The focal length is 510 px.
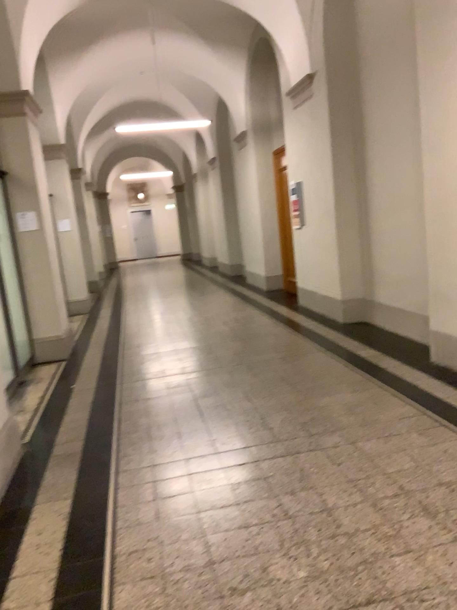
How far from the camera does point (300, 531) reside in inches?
89.3

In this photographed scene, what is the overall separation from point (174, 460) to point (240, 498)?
0.63m

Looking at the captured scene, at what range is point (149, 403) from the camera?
13.5 ft

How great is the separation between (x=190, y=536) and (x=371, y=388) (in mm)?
2117

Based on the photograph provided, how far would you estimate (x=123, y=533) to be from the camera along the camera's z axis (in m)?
2.38

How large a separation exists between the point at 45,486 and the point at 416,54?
425cm

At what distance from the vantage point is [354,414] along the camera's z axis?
348cm

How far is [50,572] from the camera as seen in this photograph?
7.11 ft

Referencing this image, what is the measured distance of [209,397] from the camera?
4109 mm

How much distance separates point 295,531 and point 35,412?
8.47 feet

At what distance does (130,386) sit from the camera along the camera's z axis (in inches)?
180

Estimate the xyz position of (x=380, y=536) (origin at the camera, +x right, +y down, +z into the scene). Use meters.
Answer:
(0.66, 1.02, 2.19)

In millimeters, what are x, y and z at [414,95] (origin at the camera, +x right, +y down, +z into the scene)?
(1656, -1798, 4508)

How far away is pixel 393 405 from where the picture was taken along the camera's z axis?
3.58 m

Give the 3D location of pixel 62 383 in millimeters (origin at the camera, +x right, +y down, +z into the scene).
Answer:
(-1573, 810, 4828)

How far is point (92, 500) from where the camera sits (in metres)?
2.71

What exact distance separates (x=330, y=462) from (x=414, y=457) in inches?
18.0

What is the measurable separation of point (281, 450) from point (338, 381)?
127 centimetres
